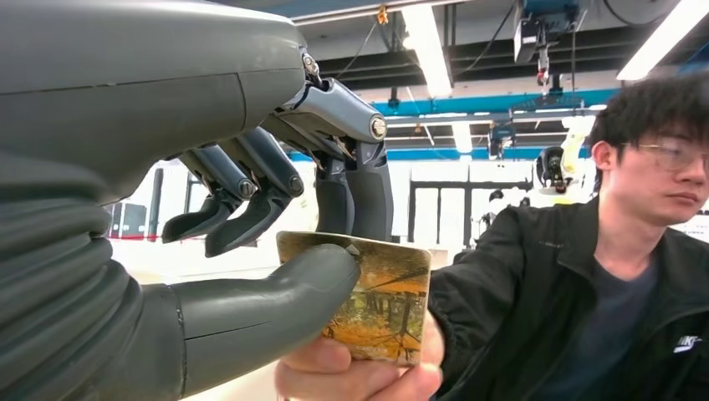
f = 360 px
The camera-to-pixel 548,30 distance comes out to 2.18 meters.
